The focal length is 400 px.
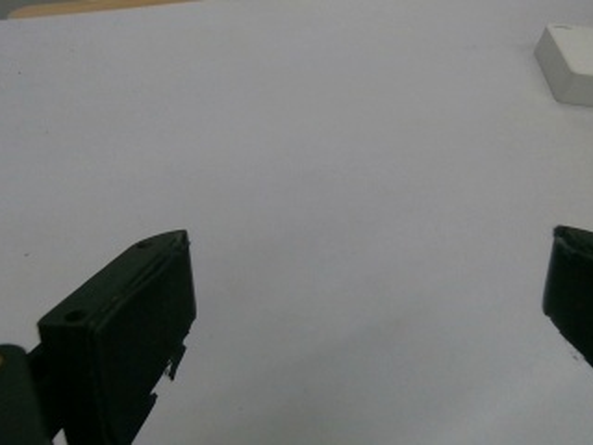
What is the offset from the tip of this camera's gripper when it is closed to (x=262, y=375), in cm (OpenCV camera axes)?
(-3.1, 5.1, 4.2)

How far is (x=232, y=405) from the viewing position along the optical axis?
14.7 cm

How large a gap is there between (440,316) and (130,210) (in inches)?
6.30

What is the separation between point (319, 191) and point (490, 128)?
0.13 metres

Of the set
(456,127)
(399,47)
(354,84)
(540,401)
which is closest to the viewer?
(540,401)

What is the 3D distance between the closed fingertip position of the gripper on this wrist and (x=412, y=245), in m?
0.09

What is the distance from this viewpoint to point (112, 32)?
35.4 cm

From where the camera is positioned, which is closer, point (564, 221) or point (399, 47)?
point (564, 221)

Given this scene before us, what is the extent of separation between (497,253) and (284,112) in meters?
0.16

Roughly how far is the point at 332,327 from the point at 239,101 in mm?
181

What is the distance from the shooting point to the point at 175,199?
21.8 centimetres

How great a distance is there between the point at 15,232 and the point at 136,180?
60 mm

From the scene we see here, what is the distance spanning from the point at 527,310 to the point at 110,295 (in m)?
0.17

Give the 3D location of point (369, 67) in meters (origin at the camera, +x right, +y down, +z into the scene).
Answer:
(0.059, -0.123, 0.316)

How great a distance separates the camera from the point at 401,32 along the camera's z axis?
1.183ft

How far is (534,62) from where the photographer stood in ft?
1.06

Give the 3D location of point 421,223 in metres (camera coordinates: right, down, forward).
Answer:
(0.065, 0.000, 0.205)

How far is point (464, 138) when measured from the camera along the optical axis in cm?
25.4

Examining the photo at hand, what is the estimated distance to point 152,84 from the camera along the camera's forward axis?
29.7 centimetres

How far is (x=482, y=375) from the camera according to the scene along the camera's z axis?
151mm

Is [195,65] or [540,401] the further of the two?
[195,65]

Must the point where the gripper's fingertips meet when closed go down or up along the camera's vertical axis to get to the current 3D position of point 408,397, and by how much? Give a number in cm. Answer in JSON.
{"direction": "down", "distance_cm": 5.8}

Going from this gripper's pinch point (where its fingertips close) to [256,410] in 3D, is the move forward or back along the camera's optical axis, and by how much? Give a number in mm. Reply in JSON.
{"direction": "forward", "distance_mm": 33}

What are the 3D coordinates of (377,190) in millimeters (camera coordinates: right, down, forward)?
(45, -18, 222)

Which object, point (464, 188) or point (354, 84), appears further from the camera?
point (354, 84)

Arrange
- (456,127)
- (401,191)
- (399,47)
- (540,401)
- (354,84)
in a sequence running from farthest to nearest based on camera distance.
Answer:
(399,47) > (354,84) > (456,127) > (401,191) > (540,401)

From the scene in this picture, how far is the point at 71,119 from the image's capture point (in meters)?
0.27
